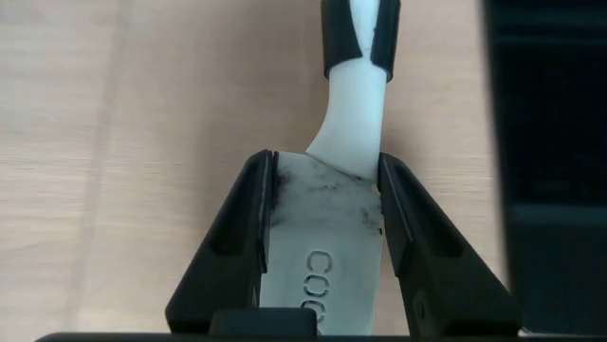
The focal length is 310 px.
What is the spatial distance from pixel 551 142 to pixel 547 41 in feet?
0.217

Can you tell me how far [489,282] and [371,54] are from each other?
0.307 ft

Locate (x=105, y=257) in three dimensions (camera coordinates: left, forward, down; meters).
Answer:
(0.107, 0.168, 0.047)

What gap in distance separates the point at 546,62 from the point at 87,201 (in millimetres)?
286

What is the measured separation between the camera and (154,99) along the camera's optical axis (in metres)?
0.190

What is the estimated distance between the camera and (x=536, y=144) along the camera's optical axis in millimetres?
180

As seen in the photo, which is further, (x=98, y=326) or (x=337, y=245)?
(x=98, y=326)

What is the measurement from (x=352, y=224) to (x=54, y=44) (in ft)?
0.731

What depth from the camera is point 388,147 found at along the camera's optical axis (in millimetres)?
182

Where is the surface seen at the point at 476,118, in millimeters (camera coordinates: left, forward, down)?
(-106, 186, -32)

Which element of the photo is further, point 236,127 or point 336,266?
point 236,127

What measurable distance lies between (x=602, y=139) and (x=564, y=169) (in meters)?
0.030

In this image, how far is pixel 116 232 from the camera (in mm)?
171

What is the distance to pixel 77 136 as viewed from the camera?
0.185 m

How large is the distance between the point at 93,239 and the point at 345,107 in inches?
6.06

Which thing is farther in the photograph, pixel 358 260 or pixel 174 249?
pixel 174 249

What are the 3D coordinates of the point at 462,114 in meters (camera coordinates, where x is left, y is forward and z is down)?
(-0.097, 0.187, -0.034)

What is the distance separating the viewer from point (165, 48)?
0.653ft

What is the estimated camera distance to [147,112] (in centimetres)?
18.8

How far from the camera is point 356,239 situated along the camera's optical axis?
0.121 m

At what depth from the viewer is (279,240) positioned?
11.8cm
